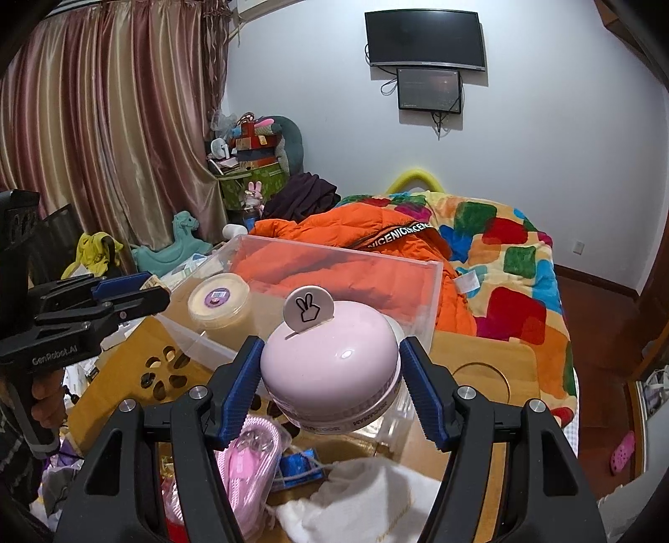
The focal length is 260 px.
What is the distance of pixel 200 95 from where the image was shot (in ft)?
4.890

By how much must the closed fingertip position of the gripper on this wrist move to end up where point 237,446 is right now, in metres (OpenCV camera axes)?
(-0.070, 0.091, 0.027)

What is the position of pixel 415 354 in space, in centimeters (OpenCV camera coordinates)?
(3.4, 3.0, 9.5)

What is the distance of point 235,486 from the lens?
0.403 ft

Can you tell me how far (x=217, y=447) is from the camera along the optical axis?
0.060 m

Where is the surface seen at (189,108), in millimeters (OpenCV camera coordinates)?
(-1068, -1292, 1448)

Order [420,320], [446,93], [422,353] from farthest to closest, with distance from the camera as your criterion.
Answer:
[446,93] > [420,320] > [422,353]

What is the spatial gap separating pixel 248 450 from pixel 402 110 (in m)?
1.786

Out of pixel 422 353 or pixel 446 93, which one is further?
pixel 446 93

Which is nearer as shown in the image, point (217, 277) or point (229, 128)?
point (217, 277)

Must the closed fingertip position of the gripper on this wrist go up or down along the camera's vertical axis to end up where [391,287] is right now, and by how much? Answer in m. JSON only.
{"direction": "up", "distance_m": 0.025}

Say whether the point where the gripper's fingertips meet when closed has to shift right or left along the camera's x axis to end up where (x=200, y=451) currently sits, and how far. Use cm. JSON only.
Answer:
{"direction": "left", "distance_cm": 3.5}

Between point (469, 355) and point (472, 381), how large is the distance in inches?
1.29

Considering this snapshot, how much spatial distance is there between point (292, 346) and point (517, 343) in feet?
0.892

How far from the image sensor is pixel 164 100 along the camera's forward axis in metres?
1.240

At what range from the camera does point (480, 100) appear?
42.55 inches

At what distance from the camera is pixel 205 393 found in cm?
7.3

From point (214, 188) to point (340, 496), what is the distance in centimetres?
203.1

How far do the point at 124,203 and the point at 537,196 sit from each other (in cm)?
272.6

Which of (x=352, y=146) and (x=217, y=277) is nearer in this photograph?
(x=217, y=277)

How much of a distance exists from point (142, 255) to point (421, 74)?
6.990ft

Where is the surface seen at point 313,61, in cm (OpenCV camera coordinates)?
(-11.4, -155.3, 136.7)

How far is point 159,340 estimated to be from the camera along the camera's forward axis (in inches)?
11.14

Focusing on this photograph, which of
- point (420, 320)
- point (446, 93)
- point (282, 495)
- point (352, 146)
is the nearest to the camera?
point (282, 495)

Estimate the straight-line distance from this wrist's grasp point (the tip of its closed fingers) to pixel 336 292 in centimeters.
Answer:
18.1

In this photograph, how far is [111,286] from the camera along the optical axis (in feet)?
0.494

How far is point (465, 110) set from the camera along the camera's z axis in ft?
3.847
